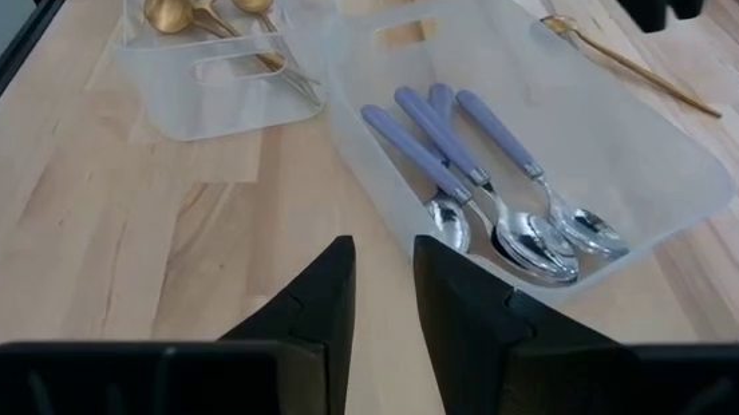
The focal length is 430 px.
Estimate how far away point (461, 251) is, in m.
0.258
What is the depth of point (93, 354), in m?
0.034
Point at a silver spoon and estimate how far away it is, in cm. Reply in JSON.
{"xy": [583, 226], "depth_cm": 26.9}
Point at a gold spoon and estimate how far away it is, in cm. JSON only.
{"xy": [561, 24], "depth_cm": 44.4}
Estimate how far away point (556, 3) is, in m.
0.474
